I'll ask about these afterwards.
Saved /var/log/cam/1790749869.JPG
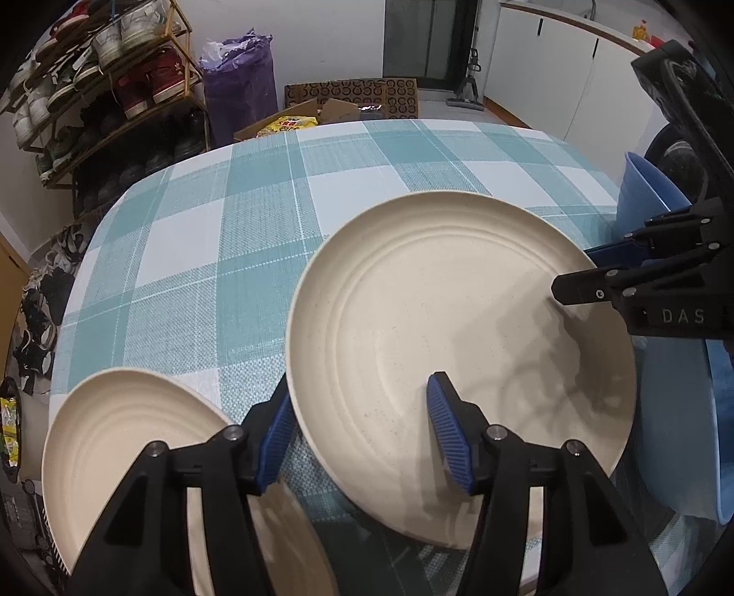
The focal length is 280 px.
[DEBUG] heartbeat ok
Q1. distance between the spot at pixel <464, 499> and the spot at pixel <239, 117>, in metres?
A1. around 0.827 metres

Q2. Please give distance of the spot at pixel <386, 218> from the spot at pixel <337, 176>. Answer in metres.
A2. around 0.093 metres

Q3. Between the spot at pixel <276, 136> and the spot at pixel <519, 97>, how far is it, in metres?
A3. around 1.694 metres

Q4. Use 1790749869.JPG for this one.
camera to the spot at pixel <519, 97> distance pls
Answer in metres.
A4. around 1.142 metres

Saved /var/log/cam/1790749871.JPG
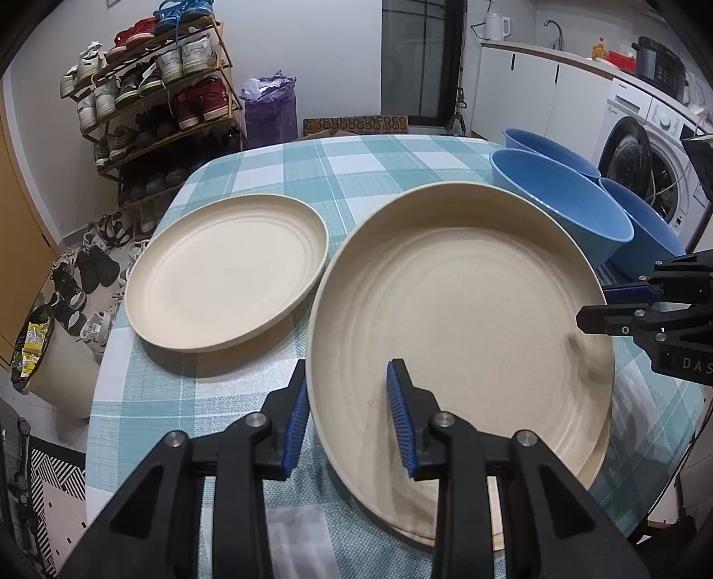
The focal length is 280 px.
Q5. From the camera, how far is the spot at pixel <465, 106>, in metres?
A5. around 1.615 metres

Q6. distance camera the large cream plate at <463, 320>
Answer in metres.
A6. around 0.146 metres

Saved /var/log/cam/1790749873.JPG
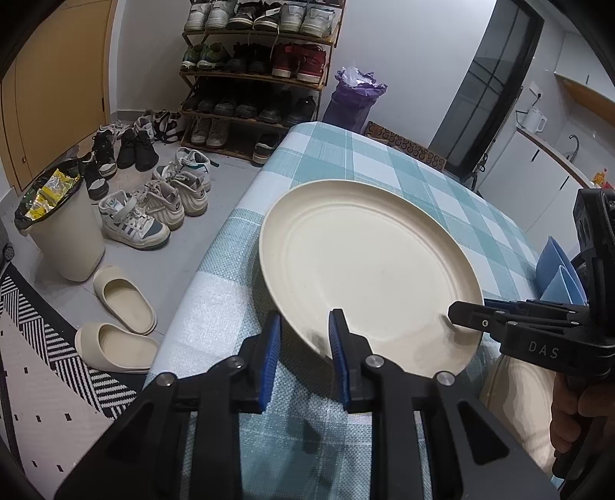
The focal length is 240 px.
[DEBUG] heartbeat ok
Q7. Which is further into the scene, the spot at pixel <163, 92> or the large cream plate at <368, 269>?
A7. the spot at pixel <163, 92>

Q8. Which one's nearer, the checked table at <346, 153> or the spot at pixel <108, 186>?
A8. the checked table at <346, 153>

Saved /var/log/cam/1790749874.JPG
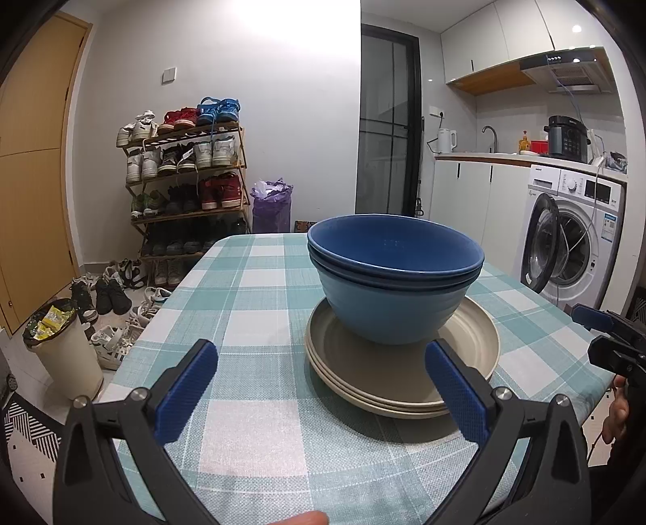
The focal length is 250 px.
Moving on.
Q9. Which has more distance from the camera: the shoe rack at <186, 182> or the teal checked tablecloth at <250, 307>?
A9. the shoe rack

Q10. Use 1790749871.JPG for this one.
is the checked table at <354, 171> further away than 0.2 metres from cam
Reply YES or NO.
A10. YES

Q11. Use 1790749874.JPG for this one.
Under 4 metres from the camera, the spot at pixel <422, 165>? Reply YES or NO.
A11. YES

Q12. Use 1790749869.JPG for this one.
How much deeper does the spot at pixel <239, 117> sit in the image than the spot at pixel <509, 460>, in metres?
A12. around 0.500 metres

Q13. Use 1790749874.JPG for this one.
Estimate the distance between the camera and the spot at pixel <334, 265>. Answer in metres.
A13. around 0.177 metres

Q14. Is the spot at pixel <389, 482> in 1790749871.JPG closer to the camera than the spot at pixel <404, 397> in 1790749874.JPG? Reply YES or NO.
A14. YES

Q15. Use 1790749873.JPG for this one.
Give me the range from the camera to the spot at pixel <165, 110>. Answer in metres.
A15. around 0.981 metres

